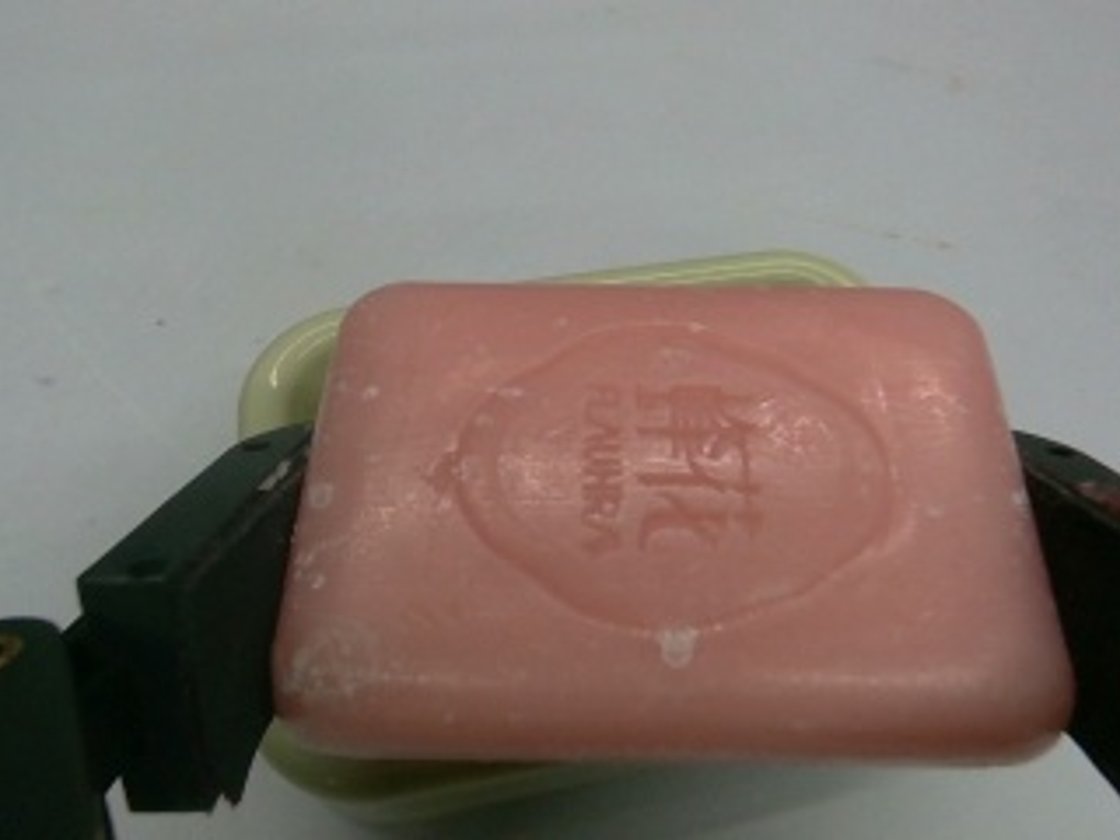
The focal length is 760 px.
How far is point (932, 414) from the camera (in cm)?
7.9
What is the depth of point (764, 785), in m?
0.13
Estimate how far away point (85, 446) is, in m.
0.16
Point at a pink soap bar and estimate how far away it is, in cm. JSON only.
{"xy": [666, 533], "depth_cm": 7.3}
